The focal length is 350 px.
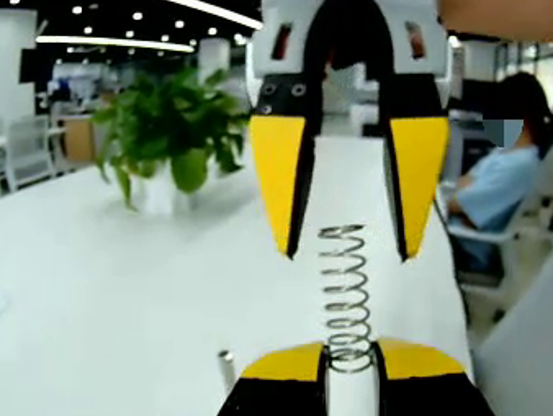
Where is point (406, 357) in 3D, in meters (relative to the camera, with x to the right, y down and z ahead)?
(0.035, 0.044, 0.088)

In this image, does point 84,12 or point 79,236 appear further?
point 84,12

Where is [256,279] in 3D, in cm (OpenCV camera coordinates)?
(-3.1, 10.0, 48.3)

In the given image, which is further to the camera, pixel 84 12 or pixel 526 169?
pixel 84 12

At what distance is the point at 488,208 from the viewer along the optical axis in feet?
3.114

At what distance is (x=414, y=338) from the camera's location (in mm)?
342

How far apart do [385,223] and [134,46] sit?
6.273 meters

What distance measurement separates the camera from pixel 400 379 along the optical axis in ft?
0.257

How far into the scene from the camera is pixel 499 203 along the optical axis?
0.926m

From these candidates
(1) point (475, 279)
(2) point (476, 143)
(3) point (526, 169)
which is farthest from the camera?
(2) point (476, 143)

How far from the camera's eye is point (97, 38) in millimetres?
5139

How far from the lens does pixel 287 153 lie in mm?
120

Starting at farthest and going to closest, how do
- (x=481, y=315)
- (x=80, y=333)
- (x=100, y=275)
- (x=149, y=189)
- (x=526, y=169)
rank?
(x=481, y=315) > (x=526, y=169) > (x=149, y=189) > (x=100, y=275) > (x=80, y=333)

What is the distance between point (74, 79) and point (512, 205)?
6400 millimetres

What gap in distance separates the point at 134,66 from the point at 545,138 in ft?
20.616

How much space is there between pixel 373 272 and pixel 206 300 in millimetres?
238

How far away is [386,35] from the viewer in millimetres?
128

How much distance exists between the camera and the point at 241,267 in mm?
515

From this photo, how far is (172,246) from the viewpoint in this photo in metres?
0.583

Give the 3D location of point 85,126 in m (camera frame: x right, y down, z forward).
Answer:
(-2.461, -0.941, 3.846)

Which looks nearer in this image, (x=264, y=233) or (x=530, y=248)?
(x=264, y=233)

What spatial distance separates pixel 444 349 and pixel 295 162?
0.310 meters

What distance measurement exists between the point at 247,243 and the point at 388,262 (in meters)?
0.236
